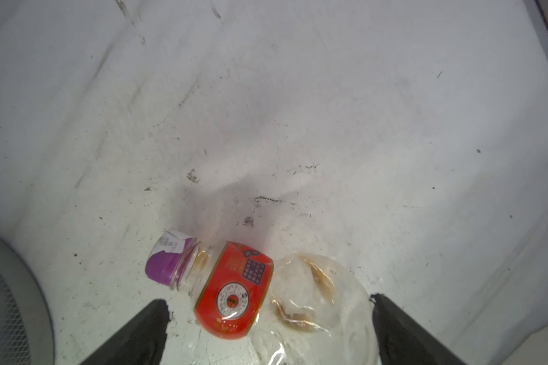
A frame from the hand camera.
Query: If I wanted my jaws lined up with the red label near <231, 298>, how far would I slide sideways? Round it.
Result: 2 cm left
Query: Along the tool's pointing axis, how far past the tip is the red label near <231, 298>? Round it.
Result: ~2 cm
